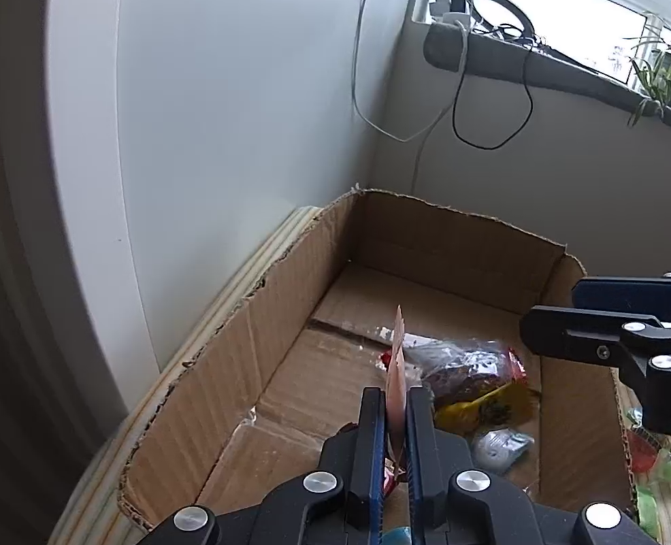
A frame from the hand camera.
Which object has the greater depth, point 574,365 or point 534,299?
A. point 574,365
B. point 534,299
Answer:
B
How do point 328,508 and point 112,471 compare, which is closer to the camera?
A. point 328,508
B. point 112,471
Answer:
A
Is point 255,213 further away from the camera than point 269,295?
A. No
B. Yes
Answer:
B
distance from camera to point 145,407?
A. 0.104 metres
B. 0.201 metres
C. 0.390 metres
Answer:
B
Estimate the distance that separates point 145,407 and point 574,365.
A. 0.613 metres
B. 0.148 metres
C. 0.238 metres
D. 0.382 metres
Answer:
C
